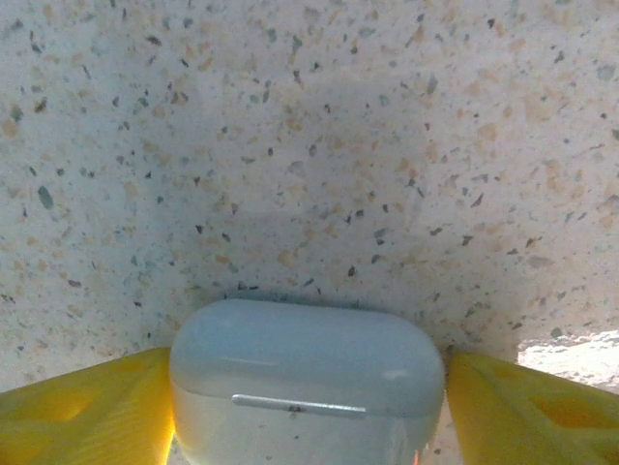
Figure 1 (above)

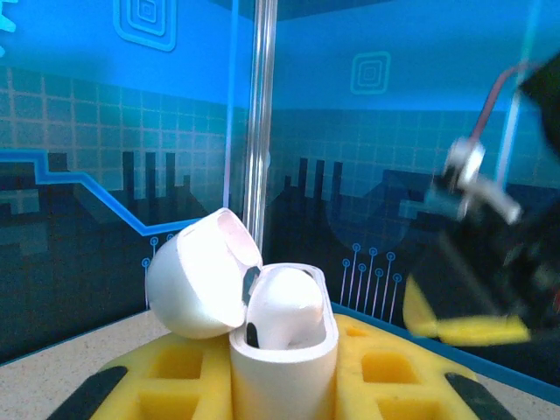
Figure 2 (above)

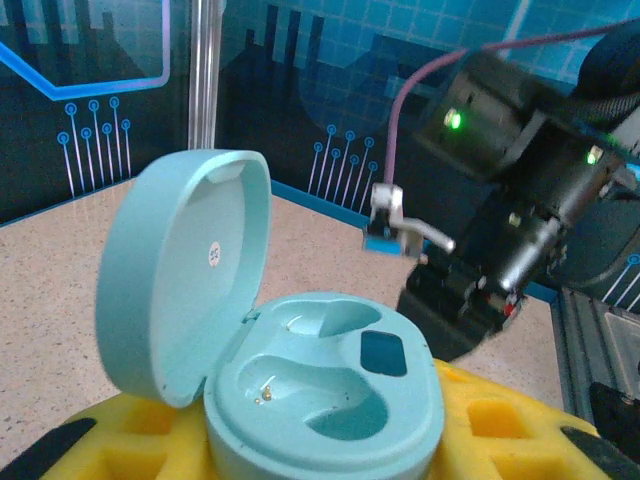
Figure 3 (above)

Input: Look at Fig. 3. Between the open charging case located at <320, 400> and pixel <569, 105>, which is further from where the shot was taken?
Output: pixel <569, 105>
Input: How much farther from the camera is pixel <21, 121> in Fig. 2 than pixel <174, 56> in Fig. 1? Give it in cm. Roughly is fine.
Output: 38
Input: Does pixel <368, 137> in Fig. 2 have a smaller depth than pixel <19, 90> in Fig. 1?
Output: no
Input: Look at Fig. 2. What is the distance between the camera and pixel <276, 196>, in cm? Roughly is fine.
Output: 82
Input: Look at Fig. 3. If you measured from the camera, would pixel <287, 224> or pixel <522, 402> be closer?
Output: pixel <522, 402>
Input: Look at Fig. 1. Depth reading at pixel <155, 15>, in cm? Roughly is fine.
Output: 8
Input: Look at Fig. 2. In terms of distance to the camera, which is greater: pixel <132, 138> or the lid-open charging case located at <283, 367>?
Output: pixel <132, 138>
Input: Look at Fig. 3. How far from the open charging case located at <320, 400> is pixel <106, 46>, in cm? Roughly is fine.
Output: 66
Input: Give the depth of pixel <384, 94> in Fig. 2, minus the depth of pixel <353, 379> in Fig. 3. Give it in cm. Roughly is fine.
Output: 57
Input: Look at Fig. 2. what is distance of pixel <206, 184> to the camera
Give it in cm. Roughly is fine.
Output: 74
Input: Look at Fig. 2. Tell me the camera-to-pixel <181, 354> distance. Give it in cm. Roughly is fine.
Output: 7
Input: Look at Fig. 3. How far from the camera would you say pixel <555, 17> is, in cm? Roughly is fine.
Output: 50
